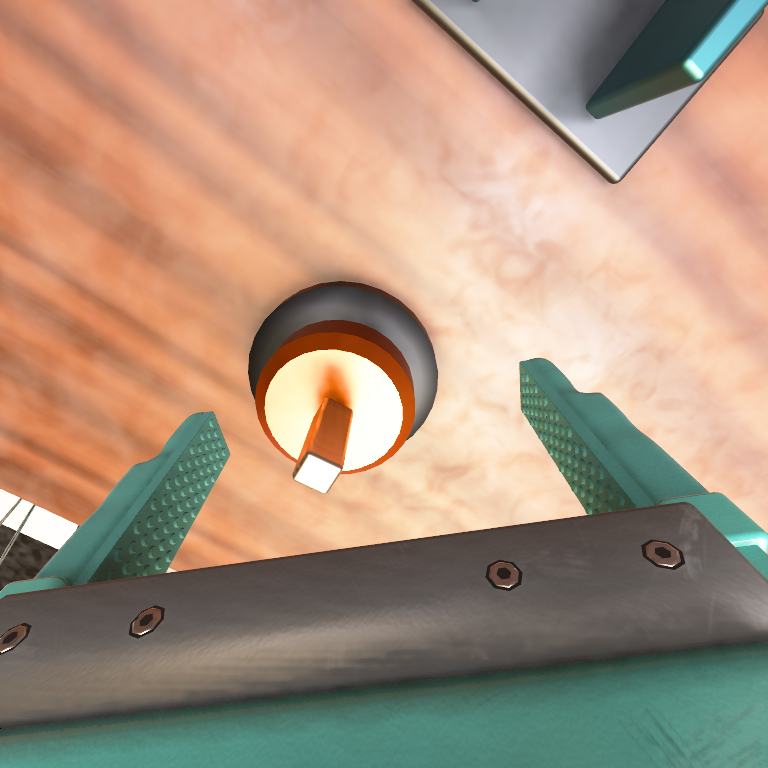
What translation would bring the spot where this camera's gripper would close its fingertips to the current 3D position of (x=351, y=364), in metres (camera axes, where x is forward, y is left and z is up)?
(0.086, 0.013, 0.021)

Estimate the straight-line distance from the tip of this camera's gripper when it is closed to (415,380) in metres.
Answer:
0.138

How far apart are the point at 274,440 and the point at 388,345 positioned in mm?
94

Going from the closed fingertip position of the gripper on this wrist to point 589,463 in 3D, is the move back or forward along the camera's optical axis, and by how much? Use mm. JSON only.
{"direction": "back", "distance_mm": 56}

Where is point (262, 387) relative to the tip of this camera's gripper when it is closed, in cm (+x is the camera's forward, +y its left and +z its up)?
(9.7, 6.7, 0.7)

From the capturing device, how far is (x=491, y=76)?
23.3 centimetres

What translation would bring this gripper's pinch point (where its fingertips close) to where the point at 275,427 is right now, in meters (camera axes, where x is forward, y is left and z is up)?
(0.105, 0.061, -0.017)

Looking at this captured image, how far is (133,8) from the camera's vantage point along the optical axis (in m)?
0.225

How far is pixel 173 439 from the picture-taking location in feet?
0.443

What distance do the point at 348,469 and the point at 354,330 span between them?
0.296 ft

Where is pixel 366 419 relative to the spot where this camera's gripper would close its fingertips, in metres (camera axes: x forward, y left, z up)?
(0.101, 0.005, -0.012)

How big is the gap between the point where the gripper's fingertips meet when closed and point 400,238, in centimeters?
15.8

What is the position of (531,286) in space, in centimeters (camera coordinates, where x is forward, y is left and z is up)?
(28.1, -10.0, 6.6)

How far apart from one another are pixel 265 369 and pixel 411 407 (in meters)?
0.091

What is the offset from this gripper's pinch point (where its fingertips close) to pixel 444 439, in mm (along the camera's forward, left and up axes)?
(181, -55, -35)

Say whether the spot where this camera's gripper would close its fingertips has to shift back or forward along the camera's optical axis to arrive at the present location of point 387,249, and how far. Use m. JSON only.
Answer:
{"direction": "forward", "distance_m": 0.121}

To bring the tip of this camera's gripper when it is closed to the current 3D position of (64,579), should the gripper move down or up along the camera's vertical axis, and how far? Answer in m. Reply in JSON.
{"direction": "down", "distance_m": 0.031}

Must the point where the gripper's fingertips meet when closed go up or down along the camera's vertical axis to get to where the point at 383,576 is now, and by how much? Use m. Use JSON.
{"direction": "down", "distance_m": 0.018}

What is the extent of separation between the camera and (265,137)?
248 mm

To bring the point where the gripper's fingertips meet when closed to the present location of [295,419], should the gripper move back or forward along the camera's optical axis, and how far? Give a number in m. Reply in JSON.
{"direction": "forward", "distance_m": 0.102}
